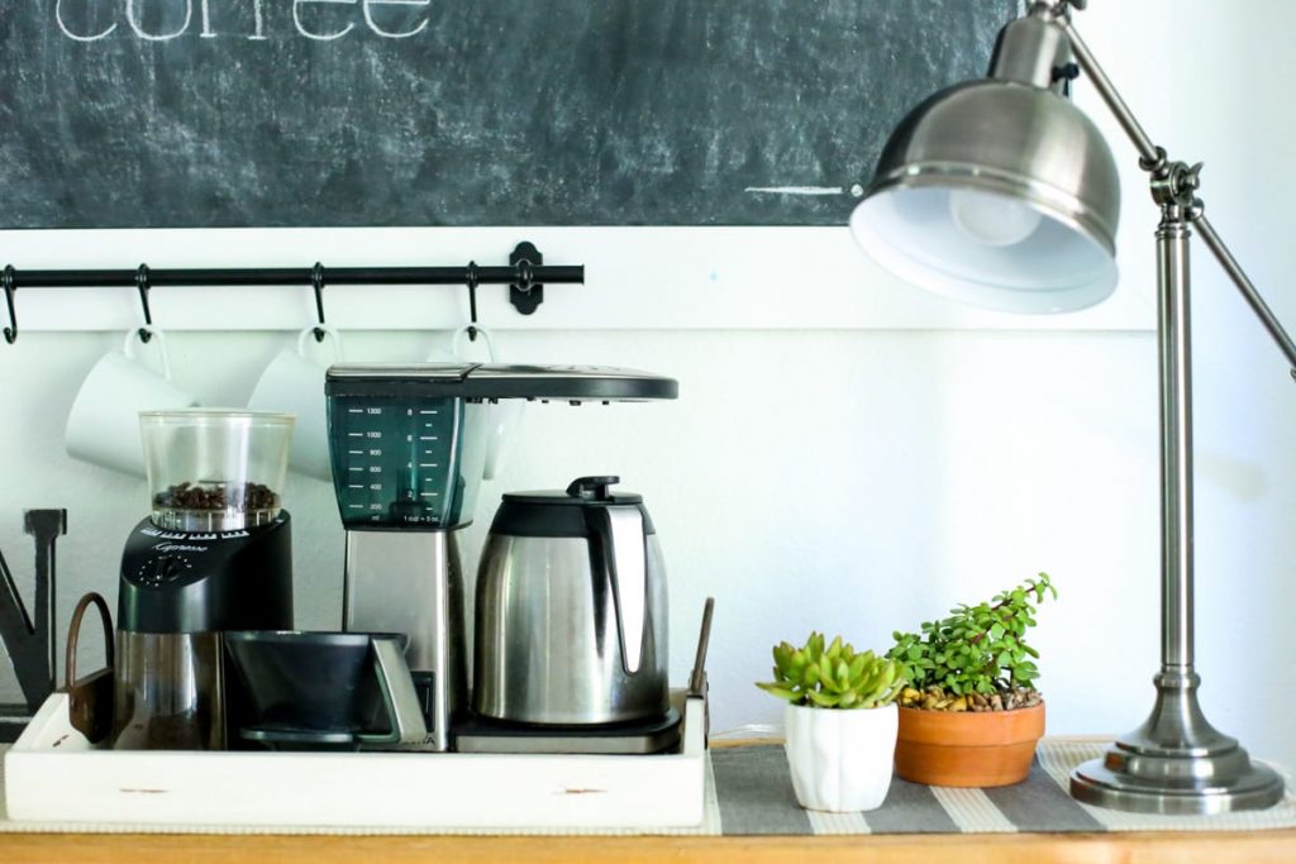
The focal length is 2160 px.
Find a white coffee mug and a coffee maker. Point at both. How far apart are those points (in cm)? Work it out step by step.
White coffee mug: at (301, 400), depth ≈ 214.7 cm
Coffee maker: at (429, 497), depth ≈ 192.8 cm
Offset across the image ≈ 17.5 cm
Depth offset = 214.7 - 192.8 = 21.9 cm
Total distance = √(offset across the image² + depth offset²) = √(17.5² + 21.9²) = 28.0 cm
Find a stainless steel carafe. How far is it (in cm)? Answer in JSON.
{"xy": [572, 609], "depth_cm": 189.4}
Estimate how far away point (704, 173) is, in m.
2.204
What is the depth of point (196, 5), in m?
2.214
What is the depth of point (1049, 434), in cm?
224.0
